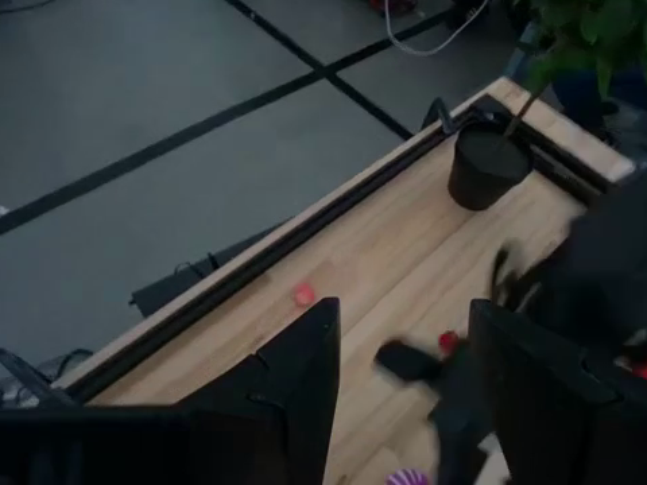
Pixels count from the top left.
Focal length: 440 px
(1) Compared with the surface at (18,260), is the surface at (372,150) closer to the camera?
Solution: no
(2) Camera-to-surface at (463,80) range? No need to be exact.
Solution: 2.4m
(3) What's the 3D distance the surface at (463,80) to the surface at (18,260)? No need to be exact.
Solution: 2.2m
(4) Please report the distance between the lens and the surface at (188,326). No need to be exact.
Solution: 0.5m
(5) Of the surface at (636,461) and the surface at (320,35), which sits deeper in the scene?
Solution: the surface at (320,35)
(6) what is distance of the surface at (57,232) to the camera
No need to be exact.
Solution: 1.6m
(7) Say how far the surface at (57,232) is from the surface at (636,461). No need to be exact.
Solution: 1.8m
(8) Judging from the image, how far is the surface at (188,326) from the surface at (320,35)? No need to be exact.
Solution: 2.3m
